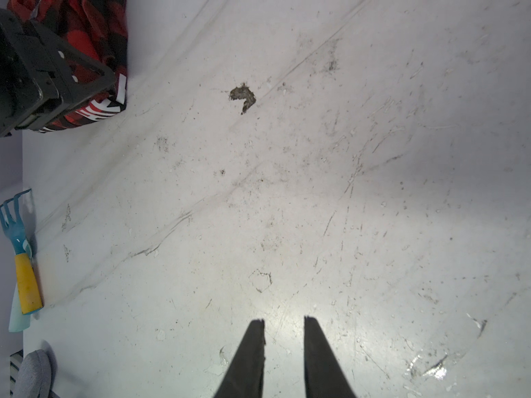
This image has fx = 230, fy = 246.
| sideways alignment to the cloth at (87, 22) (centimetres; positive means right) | -23.5 |
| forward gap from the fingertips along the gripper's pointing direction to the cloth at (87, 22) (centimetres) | 28.7 |
